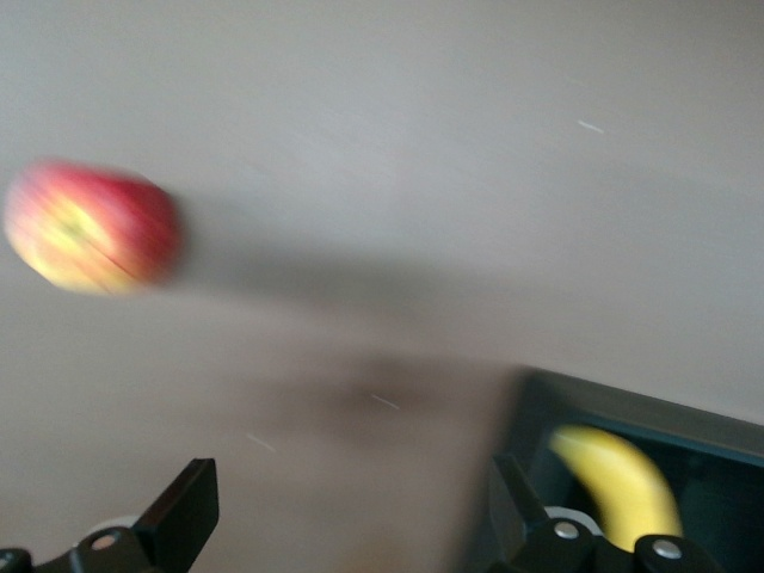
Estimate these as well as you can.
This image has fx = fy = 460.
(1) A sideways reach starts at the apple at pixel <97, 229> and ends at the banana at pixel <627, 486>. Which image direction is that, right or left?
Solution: Right
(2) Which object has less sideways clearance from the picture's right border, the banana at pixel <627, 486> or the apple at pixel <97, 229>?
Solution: The banana
